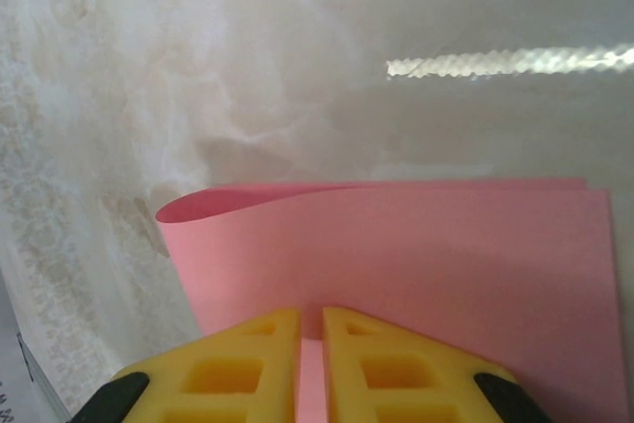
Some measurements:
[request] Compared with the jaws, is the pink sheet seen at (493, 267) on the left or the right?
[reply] Right.
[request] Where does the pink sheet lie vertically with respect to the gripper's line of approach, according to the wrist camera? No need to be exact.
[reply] 0.03 m up.
